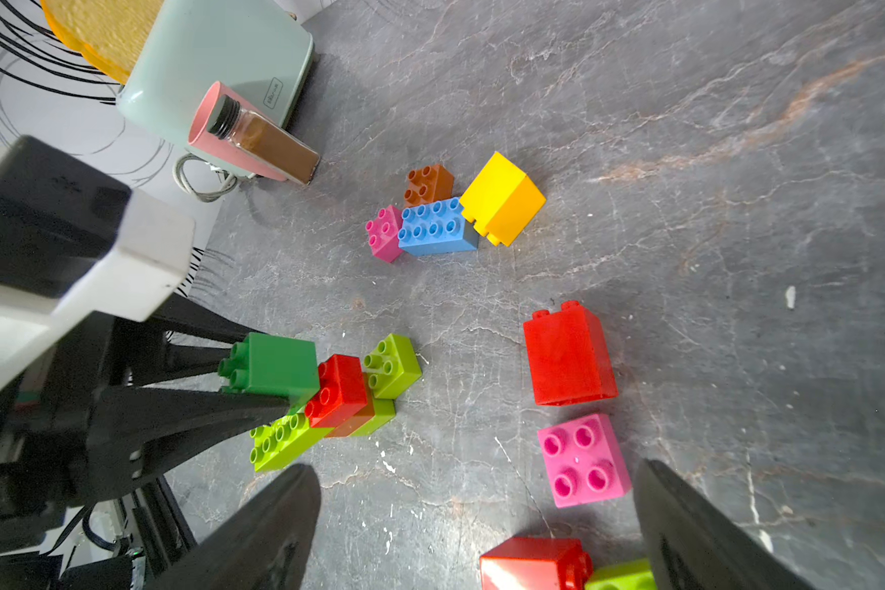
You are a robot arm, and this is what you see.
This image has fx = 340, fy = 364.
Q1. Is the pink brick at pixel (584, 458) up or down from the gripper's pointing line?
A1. down

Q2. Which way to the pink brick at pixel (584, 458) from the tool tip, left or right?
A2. right

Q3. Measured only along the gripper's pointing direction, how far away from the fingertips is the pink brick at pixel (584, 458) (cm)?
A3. 4.3 centimeters

